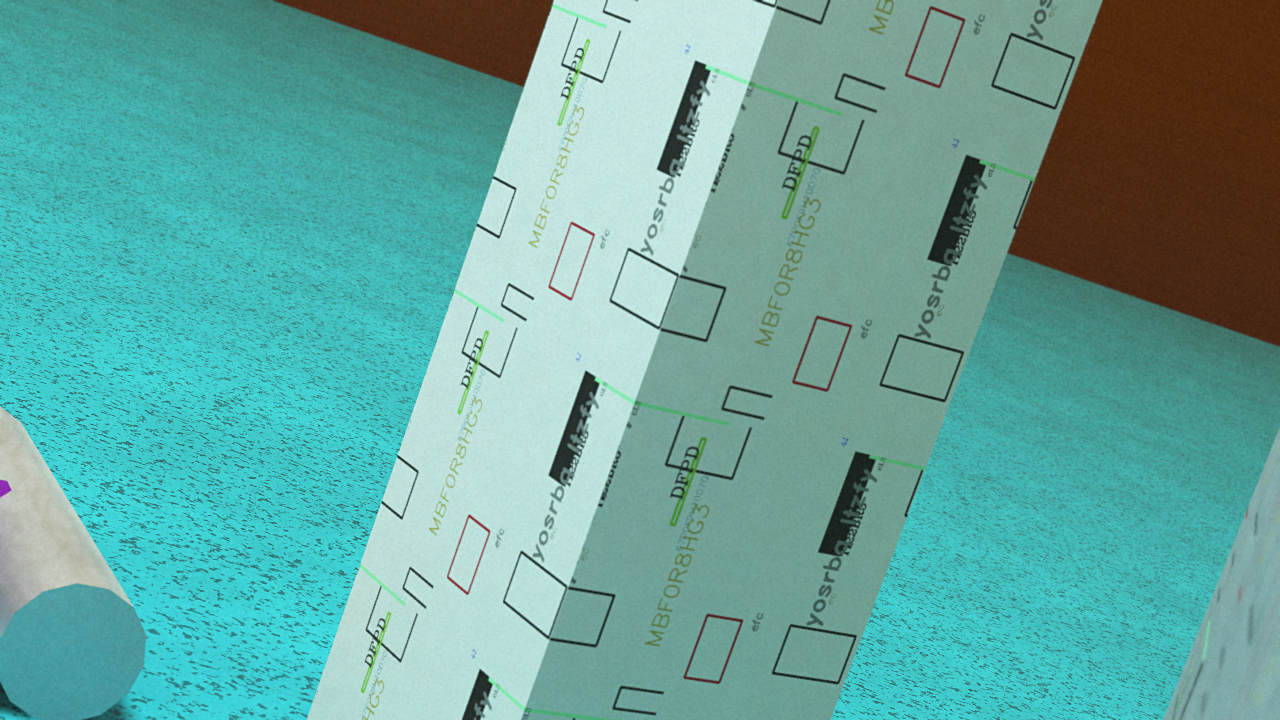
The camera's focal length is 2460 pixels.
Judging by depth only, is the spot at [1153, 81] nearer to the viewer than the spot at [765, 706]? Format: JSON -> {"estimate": false}
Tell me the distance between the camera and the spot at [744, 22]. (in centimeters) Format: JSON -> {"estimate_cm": 41.1}
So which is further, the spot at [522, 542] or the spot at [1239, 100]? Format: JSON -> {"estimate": "spot at [1239, 100]"}
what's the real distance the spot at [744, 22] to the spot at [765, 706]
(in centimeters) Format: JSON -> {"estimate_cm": 12.7}
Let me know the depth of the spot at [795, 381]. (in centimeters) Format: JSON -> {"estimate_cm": 43.3}
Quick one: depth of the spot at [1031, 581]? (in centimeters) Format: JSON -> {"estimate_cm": 90.9}
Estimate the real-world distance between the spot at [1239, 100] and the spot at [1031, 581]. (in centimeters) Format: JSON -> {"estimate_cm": 213.4}
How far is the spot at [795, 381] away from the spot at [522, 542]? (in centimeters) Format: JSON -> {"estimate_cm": 5.6}
